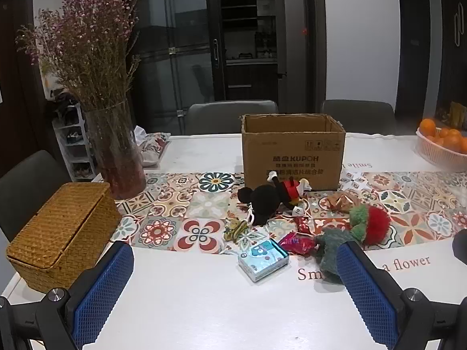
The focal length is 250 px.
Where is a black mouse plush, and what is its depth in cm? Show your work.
Pixel: (262, 198)
Endpoints: (251, 207), (278, 193)
Size in pixels = √((278 − 251)² + (207 − 193)²) = 30 px
True size ≈ 6.2 cm
Distance = focal length × true size ÷ size in pixels = 250 × 6.2 ÷ 30 = 51.7 cm
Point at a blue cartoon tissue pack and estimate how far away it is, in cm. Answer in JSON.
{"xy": [260, 259], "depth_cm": 38.2}
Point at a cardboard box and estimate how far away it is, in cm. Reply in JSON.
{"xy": [298, 146], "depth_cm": 51.9}
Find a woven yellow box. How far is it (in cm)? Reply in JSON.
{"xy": [62, 241], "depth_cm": 33.9}
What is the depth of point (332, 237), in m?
0.374
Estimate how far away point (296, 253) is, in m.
0.422
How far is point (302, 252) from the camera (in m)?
0.401
